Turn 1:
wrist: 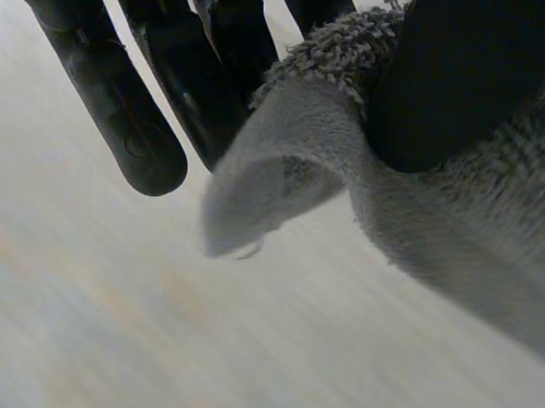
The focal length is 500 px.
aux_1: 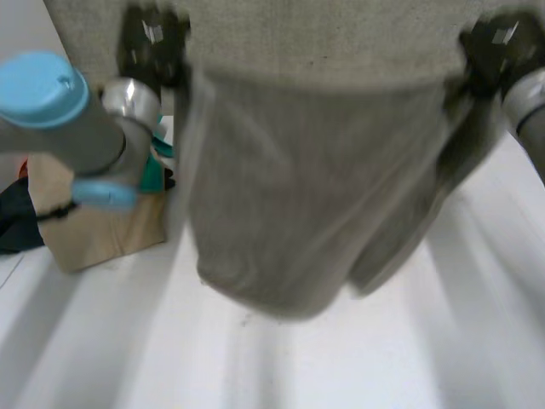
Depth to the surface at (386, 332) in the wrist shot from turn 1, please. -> 19.6 inches.
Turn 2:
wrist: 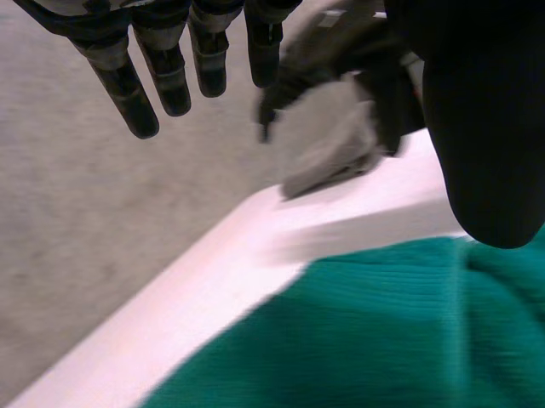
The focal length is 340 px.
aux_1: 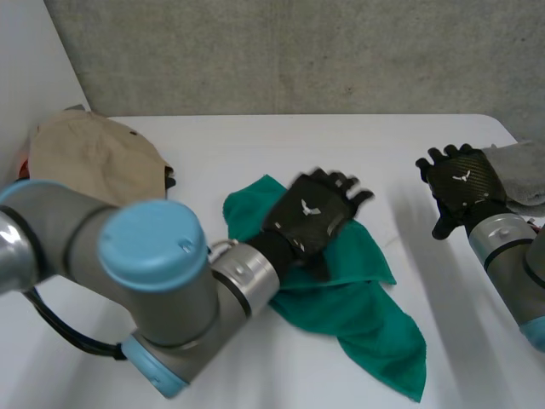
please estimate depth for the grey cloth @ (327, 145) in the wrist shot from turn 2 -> 23.5 inches.
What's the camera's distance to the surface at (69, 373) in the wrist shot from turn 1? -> 19.6 inches.
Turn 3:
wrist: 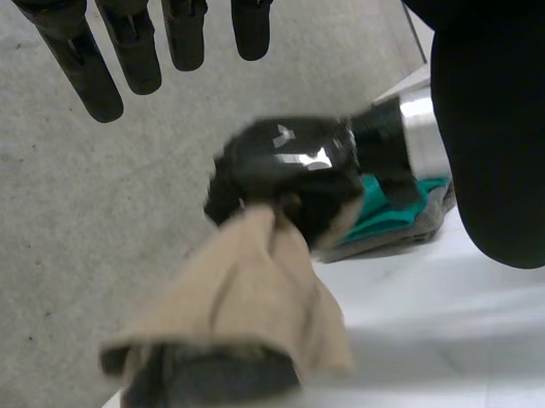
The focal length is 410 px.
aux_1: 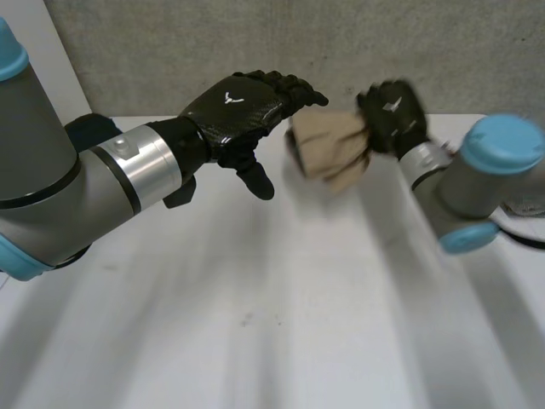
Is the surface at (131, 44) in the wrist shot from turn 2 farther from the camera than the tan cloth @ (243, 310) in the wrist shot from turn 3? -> Yes.
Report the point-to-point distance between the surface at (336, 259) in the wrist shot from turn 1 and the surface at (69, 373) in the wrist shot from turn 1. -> 11.3 inches.
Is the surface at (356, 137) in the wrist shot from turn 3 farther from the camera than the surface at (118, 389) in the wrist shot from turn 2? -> No.
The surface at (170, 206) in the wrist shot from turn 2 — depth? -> 30.3 inches.
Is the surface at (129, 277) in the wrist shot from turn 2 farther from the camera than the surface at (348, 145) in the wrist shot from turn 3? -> Yes.
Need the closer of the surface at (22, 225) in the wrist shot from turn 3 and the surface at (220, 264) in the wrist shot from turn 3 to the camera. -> The surface at (220, 264) in the wrist shot from turn 3.
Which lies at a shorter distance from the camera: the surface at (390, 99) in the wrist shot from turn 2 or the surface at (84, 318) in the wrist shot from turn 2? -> The surface at (390, 99) in the wrist shot from turn 2.
